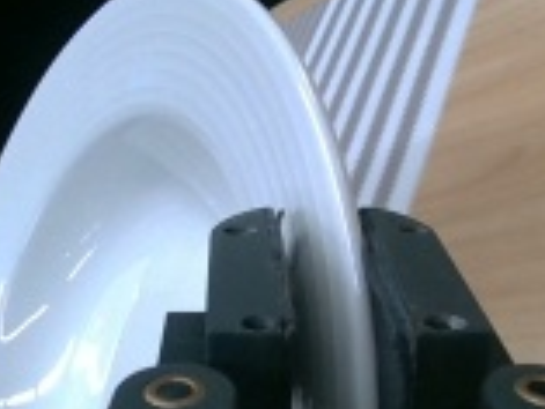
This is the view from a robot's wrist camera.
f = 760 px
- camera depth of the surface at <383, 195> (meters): 0.350
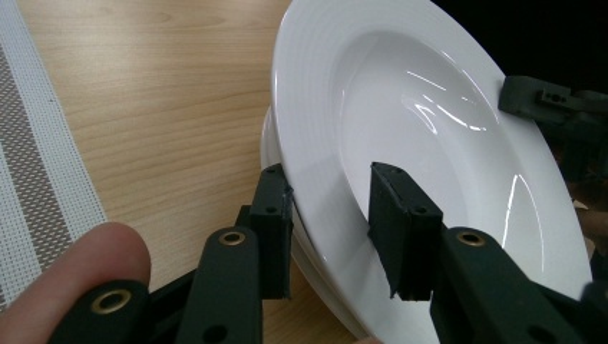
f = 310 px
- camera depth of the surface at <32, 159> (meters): 0.138
